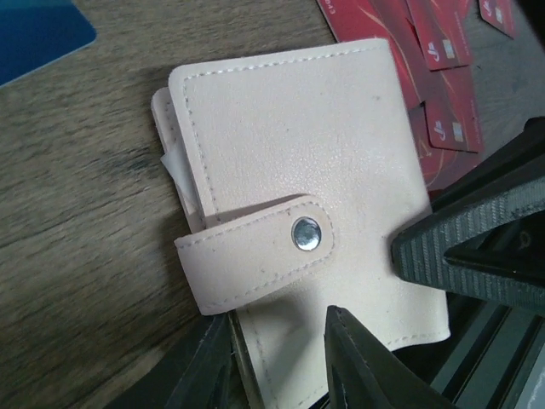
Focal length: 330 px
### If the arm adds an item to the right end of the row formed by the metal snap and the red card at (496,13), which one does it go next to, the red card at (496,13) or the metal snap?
The red card.

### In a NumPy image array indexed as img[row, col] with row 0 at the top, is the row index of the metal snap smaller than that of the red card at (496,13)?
No.

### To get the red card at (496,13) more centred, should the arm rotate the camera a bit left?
No.

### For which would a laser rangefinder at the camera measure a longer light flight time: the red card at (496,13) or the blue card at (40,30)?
The red card.

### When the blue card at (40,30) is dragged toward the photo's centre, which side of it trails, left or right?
Left.

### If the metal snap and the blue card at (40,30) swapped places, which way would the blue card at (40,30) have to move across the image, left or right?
Right.

